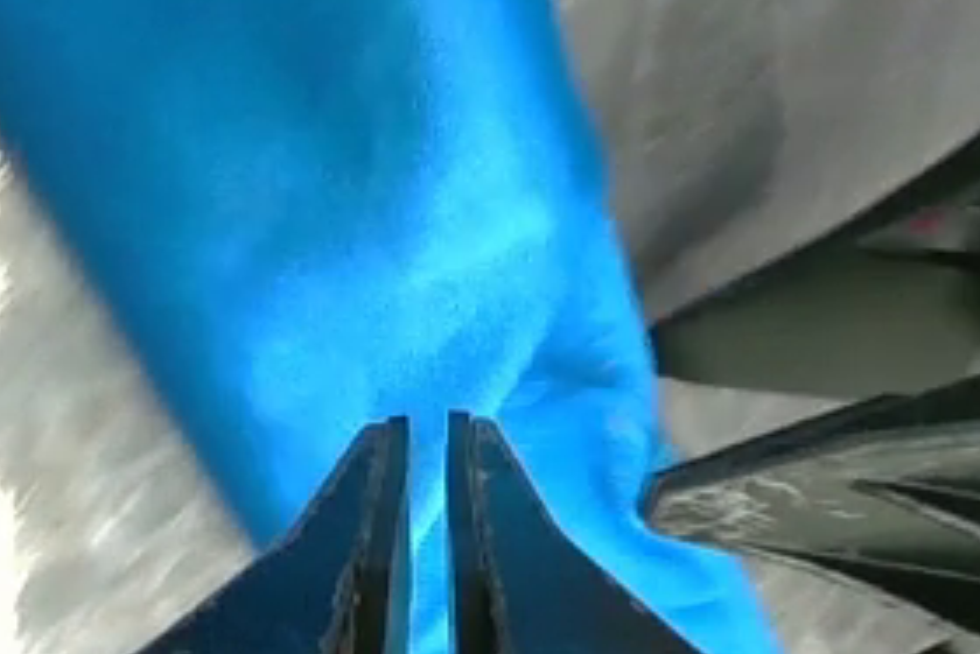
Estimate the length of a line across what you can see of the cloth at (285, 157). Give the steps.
Physical size ≈ 7.0 cm
Edges: (69, 240), (563, 52)
Size in the image = √((563 - 69)² + (240 - 52)²) = 529 px
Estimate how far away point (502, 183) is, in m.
0.187
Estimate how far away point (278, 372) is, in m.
0.191
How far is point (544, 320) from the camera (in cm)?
21.0
